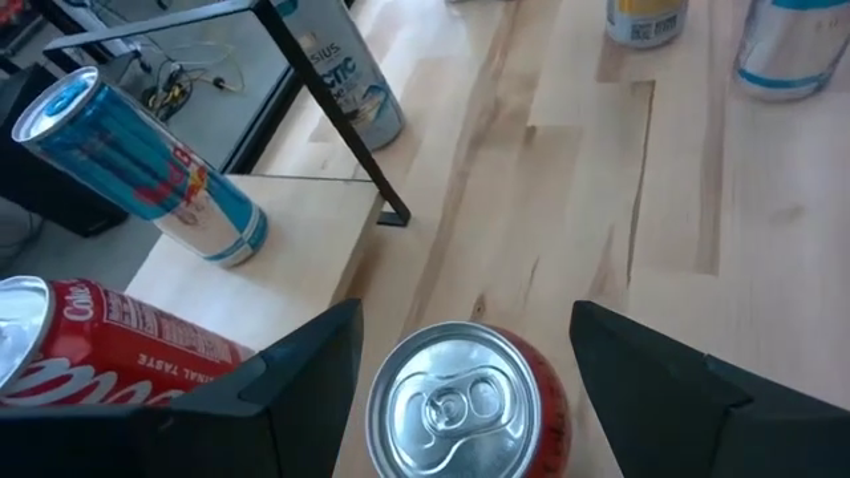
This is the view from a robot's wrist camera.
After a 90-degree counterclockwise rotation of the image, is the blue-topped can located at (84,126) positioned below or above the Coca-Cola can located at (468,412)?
below
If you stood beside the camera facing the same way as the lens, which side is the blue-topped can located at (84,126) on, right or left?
left
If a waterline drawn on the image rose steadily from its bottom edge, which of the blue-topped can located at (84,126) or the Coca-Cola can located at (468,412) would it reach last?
the blue-topped can
